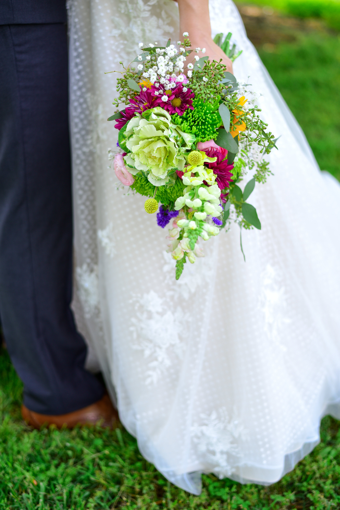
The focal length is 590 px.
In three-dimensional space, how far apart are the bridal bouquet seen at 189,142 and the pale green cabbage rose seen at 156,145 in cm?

5.3

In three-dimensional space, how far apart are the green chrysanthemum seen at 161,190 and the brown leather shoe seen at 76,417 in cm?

70.5

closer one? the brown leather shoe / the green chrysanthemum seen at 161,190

green chrysanthemum

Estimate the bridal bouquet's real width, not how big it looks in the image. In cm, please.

24.8

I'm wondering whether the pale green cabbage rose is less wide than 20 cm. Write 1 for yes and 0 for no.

1

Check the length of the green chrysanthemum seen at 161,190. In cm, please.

8.5

